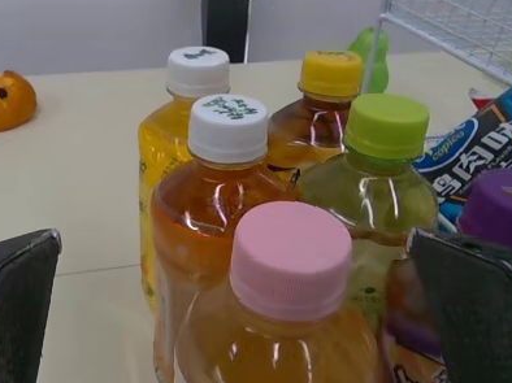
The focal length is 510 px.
### Considering only the pink cap @ column 293, row 247 and the orange bottle @ column 198, row 203, is the orange bottle @ column 198, row 203 in the background or the foreground?
(A) the foreground
(B) the background
(B) the background

### Suppose the pink cap @ column 293, row 247 stays put and the orange bottle @ column 198, row 203 gets nudged toward it. Seen from the camera, does the orange bottle @ column 198, row 203 slide left or right?
(A) right
(B) left
(A) right

### Which way should the wrist shift in the image, right or left, to go from hovering above the orange bottle @ column 198, row 203 to hovering above the pink cap @ column 293, row 247?
(A) left
(B) right
(B) right

